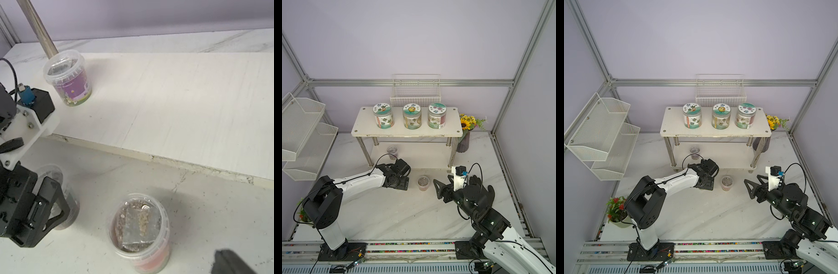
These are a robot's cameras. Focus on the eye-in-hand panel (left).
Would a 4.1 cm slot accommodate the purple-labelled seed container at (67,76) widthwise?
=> No.
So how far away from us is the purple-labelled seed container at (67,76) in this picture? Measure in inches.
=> 17 in.
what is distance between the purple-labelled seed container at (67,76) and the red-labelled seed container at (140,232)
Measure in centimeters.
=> 23 cm.
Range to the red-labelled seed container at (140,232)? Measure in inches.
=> 12 in.
